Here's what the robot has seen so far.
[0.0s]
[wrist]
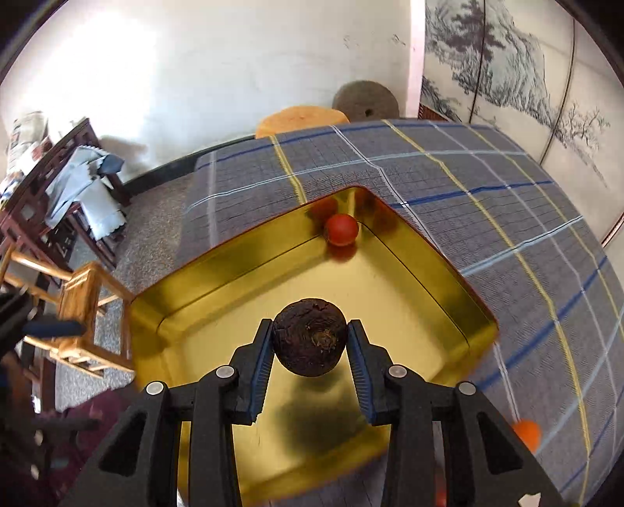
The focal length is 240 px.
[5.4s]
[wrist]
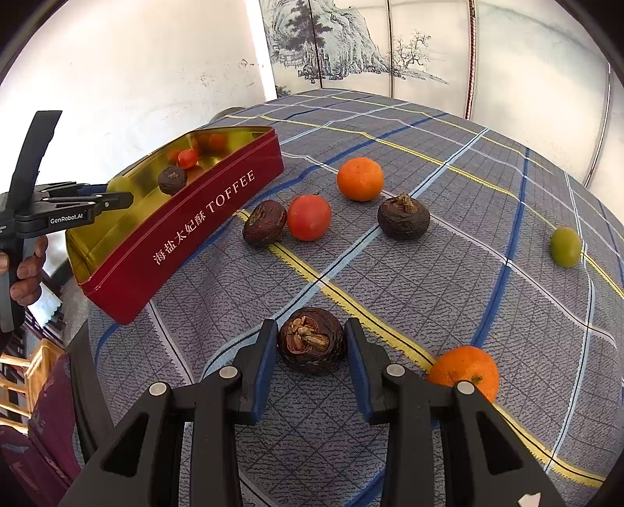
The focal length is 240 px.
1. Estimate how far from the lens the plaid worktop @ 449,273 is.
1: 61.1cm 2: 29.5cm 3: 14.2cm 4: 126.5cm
3
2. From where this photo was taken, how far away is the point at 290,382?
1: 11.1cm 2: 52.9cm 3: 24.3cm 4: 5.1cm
1
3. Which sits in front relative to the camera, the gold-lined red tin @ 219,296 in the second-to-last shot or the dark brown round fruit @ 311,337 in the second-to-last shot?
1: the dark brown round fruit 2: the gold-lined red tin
1
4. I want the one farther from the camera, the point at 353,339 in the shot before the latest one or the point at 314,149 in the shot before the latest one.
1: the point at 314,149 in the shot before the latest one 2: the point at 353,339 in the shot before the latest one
1
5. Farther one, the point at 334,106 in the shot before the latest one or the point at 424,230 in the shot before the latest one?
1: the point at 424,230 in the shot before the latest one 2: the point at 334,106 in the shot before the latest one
2
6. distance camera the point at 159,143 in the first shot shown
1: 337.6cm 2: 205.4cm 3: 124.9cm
3
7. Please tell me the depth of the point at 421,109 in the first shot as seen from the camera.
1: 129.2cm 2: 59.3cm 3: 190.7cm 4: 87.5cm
1
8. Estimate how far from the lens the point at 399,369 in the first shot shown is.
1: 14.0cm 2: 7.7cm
2
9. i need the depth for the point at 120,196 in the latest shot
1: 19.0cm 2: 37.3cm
1
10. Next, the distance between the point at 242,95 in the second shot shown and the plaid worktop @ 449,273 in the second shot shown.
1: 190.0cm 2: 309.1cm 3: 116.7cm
1
